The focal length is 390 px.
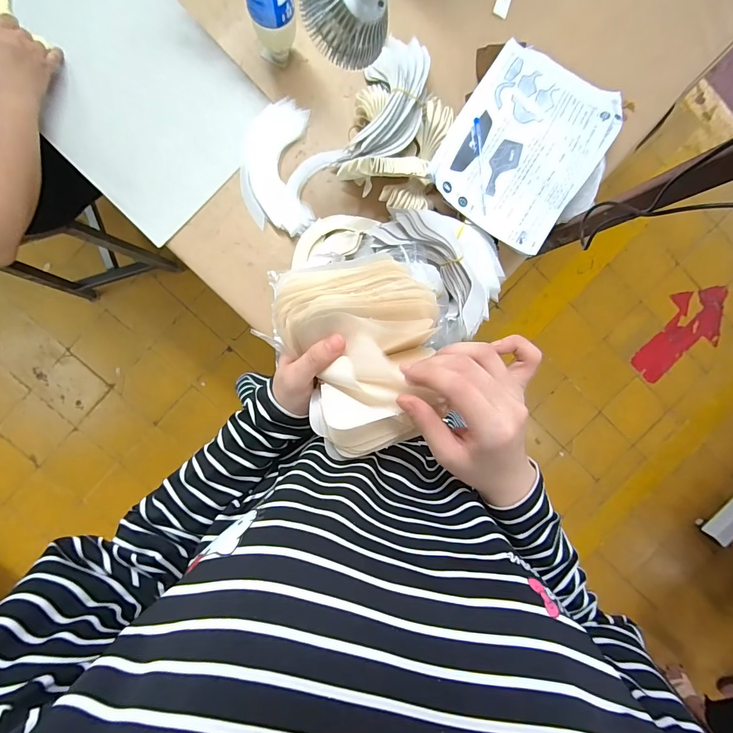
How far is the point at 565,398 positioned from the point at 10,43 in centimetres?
165.0

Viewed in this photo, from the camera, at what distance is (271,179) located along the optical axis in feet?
2.063

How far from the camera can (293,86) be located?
623 mm

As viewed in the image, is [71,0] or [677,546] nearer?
[71,0]

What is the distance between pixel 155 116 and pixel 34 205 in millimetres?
232

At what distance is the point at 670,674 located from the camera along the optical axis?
1427mm

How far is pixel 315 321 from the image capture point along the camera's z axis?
11.29 inches

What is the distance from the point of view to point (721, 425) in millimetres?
1491

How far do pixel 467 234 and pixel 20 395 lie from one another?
1.537 meters

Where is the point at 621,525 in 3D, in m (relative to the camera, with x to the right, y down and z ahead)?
(0.990, 0.617, 1.502)

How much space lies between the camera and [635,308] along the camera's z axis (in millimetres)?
1442

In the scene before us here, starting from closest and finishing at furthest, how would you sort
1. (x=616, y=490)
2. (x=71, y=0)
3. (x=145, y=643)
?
(x=145, y=643), (x=71, y=0), (x=616, y=490)

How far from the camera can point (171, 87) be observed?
606 millimetres

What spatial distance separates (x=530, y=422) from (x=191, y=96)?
141.0 centimetres

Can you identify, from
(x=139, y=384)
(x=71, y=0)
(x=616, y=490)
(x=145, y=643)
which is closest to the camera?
(x=145, y=643)

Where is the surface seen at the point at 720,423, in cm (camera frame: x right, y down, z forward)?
(136.6, 22.1, 149.1)

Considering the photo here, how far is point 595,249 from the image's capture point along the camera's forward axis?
1.384 m

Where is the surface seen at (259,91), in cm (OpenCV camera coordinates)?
(-17.1, -44.1, 61.9)

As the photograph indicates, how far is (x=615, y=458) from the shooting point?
149.6cm

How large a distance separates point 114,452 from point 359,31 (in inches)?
58.46

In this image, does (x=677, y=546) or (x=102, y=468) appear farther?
(x=677, y=546)

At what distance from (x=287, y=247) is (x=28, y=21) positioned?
0.495 m

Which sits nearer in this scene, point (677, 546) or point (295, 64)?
point (295, 64)
